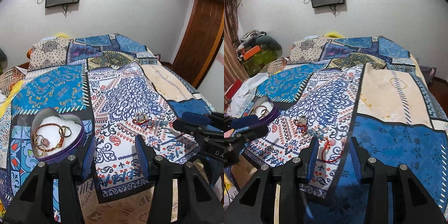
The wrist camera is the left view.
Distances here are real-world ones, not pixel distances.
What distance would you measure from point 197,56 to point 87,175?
204.4cm

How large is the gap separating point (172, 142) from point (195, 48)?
200.9cm

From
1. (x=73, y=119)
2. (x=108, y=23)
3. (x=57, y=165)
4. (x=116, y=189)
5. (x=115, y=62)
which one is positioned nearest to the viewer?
(x=57, y=165)

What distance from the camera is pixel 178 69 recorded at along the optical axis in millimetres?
1685

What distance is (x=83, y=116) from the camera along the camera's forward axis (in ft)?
0.698

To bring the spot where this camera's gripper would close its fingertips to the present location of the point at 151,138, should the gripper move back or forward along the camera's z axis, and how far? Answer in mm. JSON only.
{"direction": "forward", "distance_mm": 20}

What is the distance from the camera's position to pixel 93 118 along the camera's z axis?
0.691ft

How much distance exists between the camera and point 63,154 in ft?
0.450

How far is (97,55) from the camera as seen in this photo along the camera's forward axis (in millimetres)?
427

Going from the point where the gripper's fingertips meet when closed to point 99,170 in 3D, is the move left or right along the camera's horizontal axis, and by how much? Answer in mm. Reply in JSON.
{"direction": "left", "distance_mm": 20}

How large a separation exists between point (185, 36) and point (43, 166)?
7.776ft

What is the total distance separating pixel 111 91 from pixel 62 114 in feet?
0.402

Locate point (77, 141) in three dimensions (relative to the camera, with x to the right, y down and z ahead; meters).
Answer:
(-0.052, 0.045, 0.151)

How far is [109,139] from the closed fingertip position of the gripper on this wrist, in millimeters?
18

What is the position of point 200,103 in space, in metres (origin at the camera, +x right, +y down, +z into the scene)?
(0.271, -0.025, 0.241)

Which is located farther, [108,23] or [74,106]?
[108,23]

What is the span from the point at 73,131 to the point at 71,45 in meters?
0.548

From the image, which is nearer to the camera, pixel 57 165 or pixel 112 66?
pixel 57 165

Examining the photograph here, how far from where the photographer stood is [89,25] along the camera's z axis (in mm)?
987

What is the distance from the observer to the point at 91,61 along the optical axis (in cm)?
39.5

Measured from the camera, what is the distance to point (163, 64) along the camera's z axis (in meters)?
1.897

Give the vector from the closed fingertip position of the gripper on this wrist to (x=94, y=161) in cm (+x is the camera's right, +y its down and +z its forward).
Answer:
(-2.8, 3.1, -0.5)

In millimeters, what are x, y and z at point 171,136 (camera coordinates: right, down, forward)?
(98, 41, 152)

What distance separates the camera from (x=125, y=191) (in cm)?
9.3

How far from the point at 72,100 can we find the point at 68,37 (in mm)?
1308

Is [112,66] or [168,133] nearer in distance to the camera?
[168,133]

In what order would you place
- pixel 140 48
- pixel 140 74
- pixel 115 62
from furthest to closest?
1. pixel 140 48
2. pixel 115 62
3. pixel 140 74
